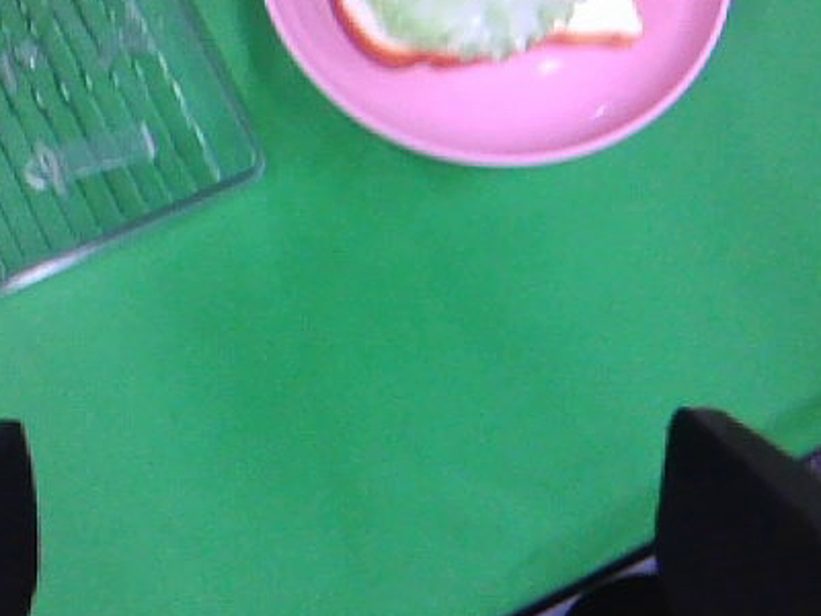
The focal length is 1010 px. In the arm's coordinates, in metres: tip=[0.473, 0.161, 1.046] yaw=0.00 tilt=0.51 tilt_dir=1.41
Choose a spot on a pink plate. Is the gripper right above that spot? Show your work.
Pink plate: pixel (557, 101)
Where the gripper would land: (259, 393)
Error right in the image: about 0.129 m
Error up in the image: about 0.132 m
Image right, in the arm's axes = (cos(yaw), sin(yaw)) = (cos(0.00), sin(0.00)) = (1.000, 0.000)
Image up, in the arm's axes = (-sin(yaw), cos(yaw)) = (0.000, 1.000)
Move = error right * image right + error up * image up = 0.129 * (1.000, 0.000) + 0.132 * (0.000, 1.000) = (0.129, 0.132) m
Goal = tip + move = (0.473, 0.161) + (0.129, 0.132) = (0.602, 0.293) m
Length of the move = sqrt(0.129^2 + 0.132^2) = 0.185 m
Lined up (within 0.02 m)? 0.185 >= 0.02, so no
